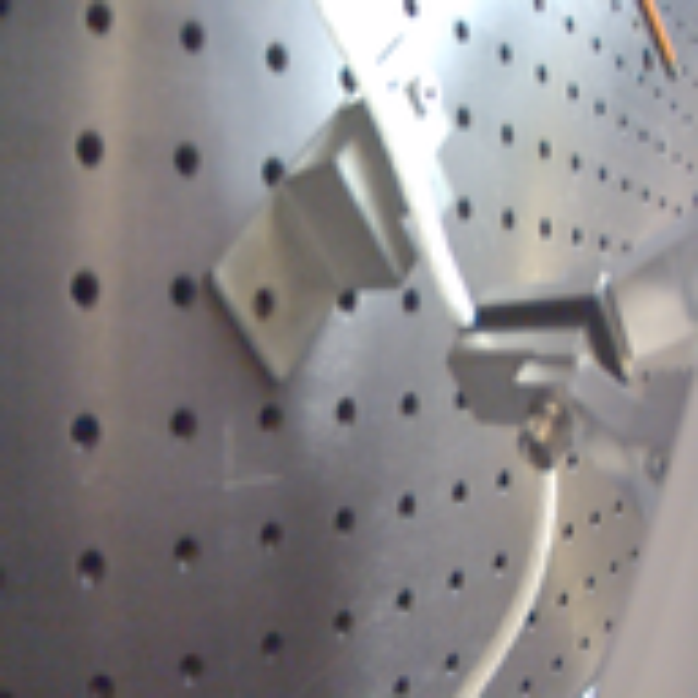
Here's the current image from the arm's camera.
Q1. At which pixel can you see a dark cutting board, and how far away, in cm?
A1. I can't find the dark cutting board in this picture.

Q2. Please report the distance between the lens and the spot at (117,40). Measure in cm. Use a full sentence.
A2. The z-distance from the camera to the spot at (117,40) is 12.4 cm.

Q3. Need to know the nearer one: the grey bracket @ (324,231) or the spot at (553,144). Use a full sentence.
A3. Of the grey bracket @ (324,231) and the spot at (553,144), the lower depth value goes to the grey bracket @ (324,231).

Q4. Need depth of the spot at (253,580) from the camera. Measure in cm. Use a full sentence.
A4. The spot at (253,580) is at a depth of 15.3 cm.

